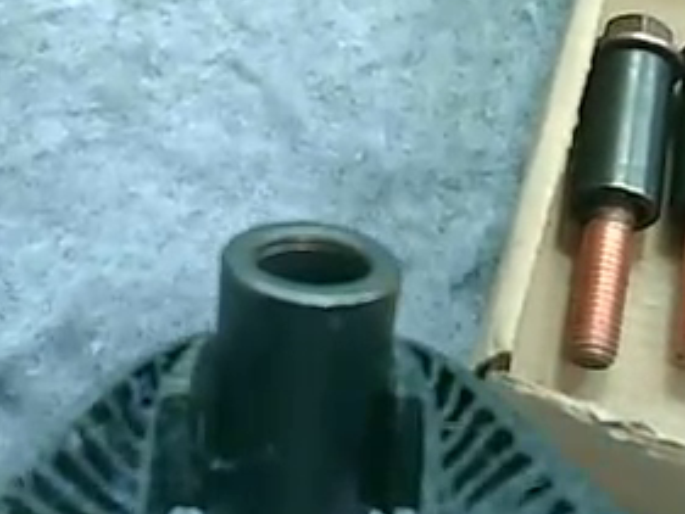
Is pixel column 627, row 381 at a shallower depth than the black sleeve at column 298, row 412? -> no
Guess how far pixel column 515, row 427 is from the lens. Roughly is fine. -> ~11 cm
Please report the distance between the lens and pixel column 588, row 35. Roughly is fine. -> ~18 cm
